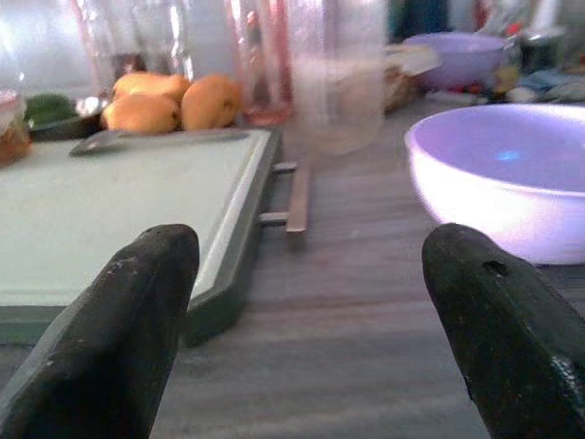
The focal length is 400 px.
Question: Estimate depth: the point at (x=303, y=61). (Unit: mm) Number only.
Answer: 363

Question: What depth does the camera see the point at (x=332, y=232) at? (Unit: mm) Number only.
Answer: 266

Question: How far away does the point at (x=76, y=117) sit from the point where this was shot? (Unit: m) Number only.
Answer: 0.523

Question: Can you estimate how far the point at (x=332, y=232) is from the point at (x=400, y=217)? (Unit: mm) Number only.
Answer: 49

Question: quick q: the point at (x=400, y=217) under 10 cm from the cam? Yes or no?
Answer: no

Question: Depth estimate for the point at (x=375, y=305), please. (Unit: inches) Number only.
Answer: 8.0

